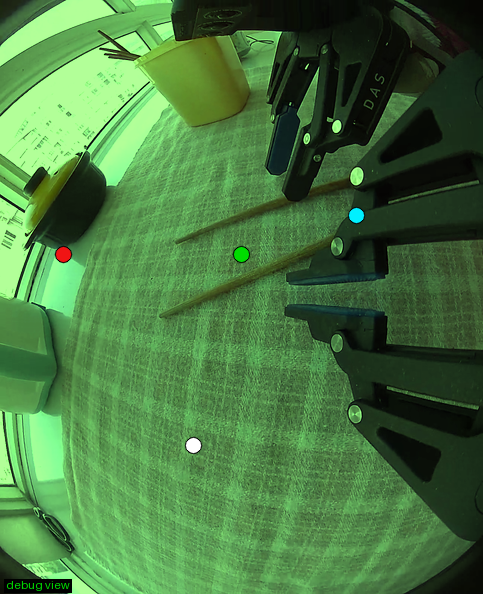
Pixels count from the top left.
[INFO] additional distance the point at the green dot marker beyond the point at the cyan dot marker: 0.095 m
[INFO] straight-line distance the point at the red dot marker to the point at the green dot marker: 0.316 m
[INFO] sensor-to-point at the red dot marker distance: 0.294 m
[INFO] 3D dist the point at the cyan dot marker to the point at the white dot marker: 0.160 m
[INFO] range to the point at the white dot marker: 0.131 m
